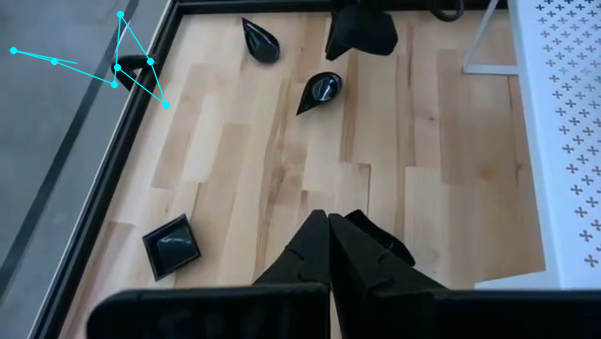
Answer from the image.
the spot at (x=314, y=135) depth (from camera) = 42.9cm
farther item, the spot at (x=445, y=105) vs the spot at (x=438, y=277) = the spot at (x=445, y=105)
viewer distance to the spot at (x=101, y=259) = 39.9cm
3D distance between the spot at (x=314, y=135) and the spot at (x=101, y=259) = 32.9cm
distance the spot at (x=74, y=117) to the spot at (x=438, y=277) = 194.9cm
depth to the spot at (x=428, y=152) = 39.8cm
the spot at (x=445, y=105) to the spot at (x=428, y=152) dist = 8.0cm
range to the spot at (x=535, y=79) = 24.7cm
